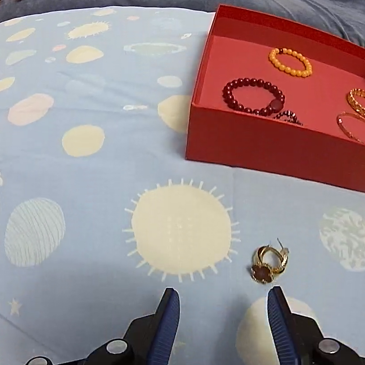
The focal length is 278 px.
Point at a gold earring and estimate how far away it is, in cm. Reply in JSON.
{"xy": [268, 264], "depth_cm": 15.9}
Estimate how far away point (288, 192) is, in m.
0.195
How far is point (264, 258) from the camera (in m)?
0.166
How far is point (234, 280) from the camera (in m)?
0.156
